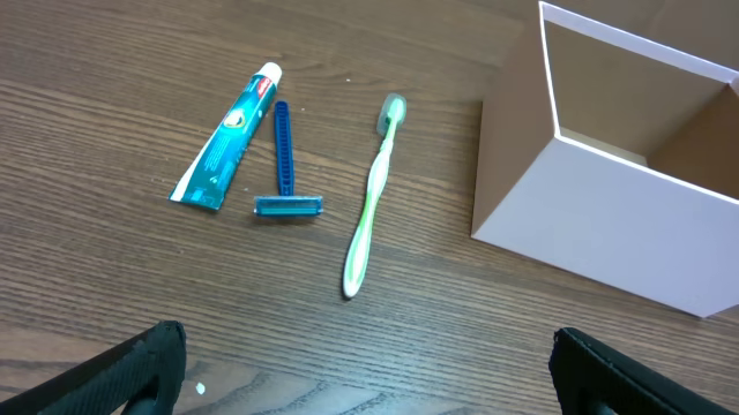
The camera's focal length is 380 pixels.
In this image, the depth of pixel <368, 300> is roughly 22.7 cm.
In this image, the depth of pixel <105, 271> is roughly 20.1 cm.
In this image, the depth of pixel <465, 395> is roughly 20.6 cm.
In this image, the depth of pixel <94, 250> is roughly 20.7 cm.
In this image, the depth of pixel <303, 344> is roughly 20.3 cm.
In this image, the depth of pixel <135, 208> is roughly 22.8 cm.
